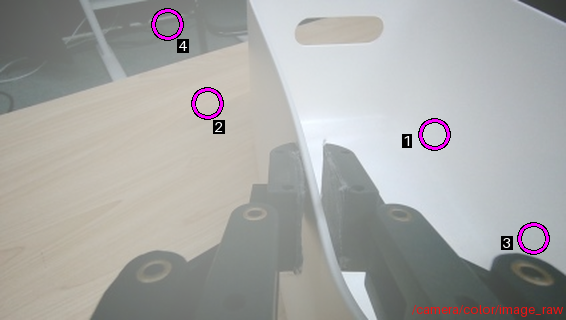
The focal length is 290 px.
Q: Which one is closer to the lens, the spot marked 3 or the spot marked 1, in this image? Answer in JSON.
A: {"estimate": "spot marked 3"}
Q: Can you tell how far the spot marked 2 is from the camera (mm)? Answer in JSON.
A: {"estimate_mm": 350}
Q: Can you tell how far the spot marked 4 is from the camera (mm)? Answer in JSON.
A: {"estimate_mm": 1908}
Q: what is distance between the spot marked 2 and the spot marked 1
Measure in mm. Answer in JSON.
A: {"estimate_mm": 251}
